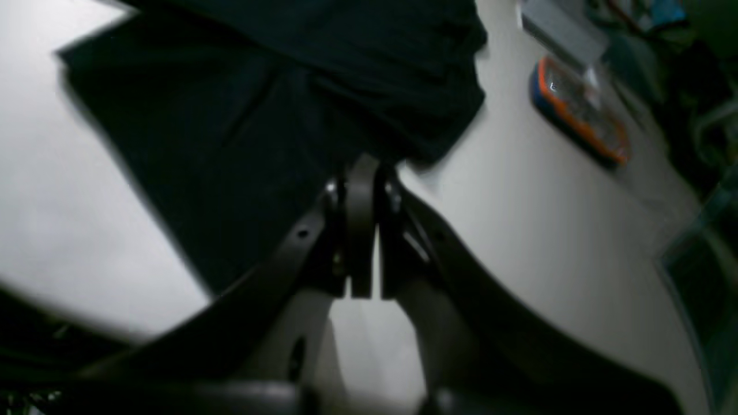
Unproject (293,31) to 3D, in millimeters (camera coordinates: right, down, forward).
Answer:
(-75, -175, 312)

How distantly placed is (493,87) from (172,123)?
390 millimetres

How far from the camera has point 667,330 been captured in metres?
0.358

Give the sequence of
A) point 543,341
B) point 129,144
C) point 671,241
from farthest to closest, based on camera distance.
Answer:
point 671,241
point 129,144
point 543,341

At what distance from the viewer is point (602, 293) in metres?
0.336

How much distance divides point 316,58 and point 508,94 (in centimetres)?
28.1

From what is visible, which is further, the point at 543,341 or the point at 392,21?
the point at 392,21

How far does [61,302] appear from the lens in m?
0.160

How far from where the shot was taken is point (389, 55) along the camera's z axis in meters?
0.359

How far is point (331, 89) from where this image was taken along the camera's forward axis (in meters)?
0.298

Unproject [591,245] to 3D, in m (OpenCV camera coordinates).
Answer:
(0.258, 0.043, 0.366)

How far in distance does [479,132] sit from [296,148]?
227 millimetres

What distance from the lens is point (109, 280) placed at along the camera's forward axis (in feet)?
0.566

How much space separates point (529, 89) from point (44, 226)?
0.553m

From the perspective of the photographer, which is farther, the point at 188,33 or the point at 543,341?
the point at 188,33

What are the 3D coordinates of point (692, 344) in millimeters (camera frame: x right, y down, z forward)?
(381, 162, 366)

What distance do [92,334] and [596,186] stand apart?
0.536 m

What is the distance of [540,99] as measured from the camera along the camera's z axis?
1.468 feet

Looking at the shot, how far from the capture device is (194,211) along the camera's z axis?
0.673 feet

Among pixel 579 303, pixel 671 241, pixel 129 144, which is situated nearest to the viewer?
pixel 129 144

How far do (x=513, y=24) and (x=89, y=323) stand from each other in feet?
2.260

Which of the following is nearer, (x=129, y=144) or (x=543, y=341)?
(x=543, y=341)

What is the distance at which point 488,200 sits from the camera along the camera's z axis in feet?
1.072
